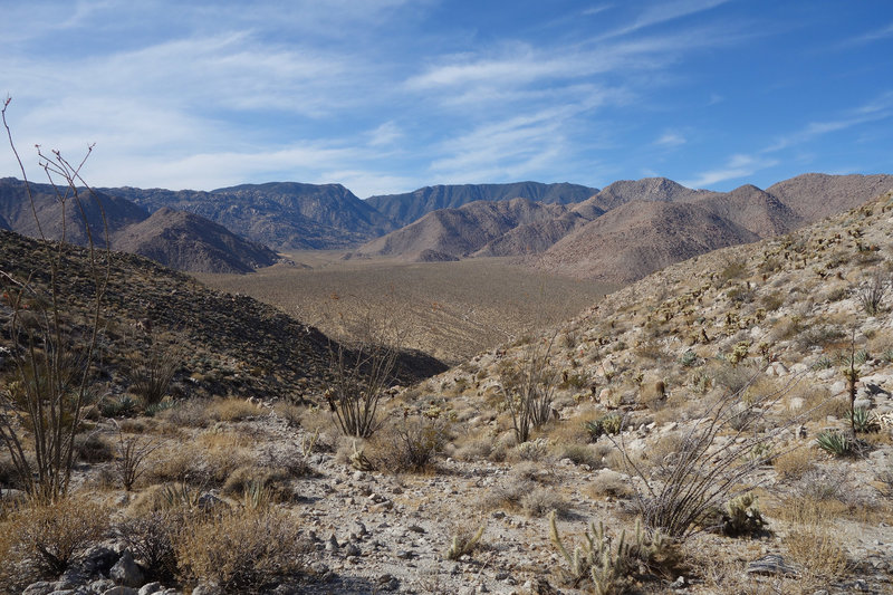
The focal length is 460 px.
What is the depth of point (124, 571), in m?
3.074
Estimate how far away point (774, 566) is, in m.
3.262
